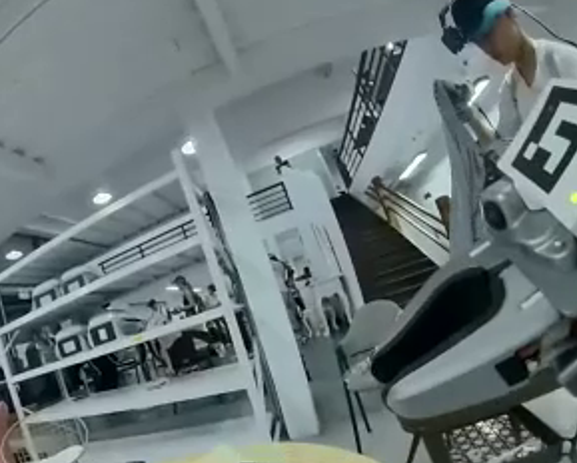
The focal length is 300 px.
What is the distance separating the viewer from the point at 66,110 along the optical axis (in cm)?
198.5

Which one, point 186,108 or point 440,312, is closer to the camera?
point 440,312

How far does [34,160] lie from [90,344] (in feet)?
6.05

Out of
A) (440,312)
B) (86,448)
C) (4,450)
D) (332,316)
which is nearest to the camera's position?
(440,312)

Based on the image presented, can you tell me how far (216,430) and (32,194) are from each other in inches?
112.19

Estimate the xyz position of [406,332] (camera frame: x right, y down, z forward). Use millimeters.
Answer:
(79, 61, 194)

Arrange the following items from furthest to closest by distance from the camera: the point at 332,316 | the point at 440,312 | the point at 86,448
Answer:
the point at 332,316, the point at 86,448, the point at 440,312

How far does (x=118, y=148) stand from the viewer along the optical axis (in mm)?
2361

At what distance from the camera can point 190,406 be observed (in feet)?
7.72

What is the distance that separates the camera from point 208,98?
2.40 m

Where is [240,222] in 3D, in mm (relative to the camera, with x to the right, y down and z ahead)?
(-330, -70, 2158)

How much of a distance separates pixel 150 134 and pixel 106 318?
160.8 centimetres

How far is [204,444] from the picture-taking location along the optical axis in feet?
5.28

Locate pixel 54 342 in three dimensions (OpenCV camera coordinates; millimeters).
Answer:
(-1766, 785, 1725)

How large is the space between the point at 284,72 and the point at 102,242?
1.97m

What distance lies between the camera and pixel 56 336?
1.73 m

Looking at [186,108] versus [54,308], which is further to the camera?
[186,108]

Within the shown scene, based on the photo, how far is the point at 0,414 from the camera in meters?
1.25

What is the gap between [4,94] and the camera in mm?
1496

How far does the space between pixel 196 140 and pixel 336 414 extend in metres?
2.35

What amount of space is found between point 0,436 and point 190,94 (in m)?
3.15

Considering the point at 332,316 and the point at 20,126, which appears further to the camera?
the point at 332,316

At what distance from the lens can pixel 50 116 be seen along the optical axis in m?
1.93
